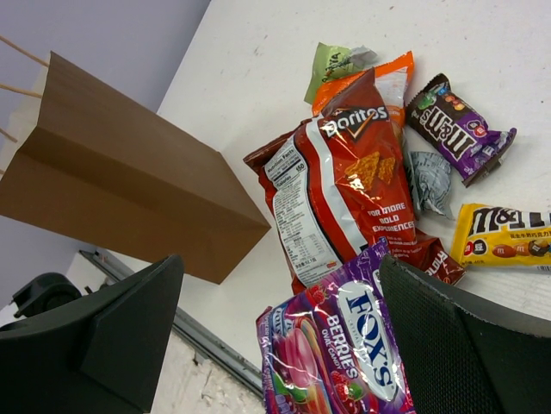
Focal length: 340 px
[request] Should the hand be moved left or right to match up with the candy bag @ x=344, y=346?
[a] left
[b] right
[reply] b
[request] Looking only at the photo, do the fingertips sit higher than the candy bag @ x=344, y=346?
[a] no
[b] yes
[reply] b
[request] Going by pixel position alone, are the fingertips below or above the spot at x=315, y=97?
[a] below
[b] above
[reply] a
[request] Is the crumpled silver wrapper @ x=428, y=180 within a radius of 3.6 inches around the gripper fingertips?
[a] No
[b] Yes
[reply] a
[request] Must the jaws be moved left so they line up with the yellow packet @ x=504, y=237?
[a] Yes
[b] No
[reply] b
